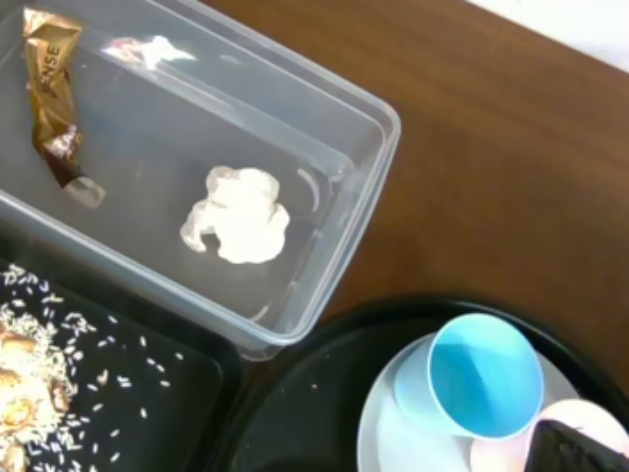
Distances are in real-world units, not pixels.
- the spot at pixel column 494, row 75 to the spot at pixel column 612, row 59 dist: 13.4 centimetres
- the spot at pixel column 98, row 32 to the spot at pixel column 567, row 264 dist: 44.4 centimetres
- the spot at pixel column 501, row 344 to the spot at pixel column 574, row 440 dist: 31.2 centimetres
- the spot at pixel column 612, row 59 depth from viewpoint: 62.2 centimetres
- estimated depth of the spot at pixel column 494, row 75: 58.5 centimetres
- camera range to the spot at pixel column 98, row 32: 45.9 centimetres
